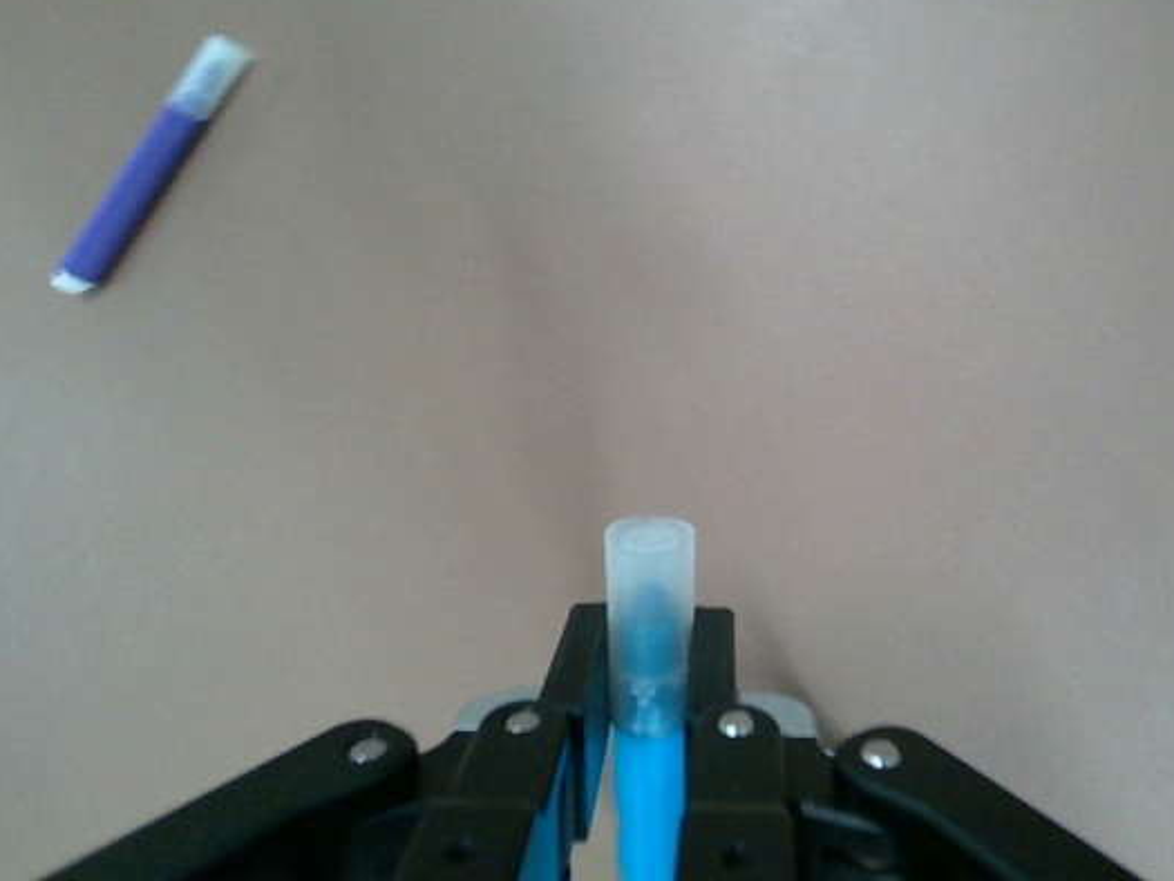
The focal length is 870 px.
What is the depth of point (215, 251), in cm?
37.9
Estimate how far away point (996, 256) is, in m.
0.32
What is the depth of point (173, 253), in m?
0.38
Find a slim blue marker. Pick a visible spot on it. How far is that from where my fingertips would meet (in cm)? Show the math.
Where the fingertips would meet: at (657, 662), depth ≈ 16.4 cm
Slim blue marker: at (220, 63), depth ≈ 37.4 cm
Forward = object depth - fingertip depth = 37.4 - 16.4 = 21.0 cm
Right of the fingertips ≈ -20.4 cm
Down from the fingertips ≈ -18.4 cm
Straight-line distance = √(forward² + right² + down²) = √(21.0² + (-20.4)² + (-18.4)²) = 34.6 cm
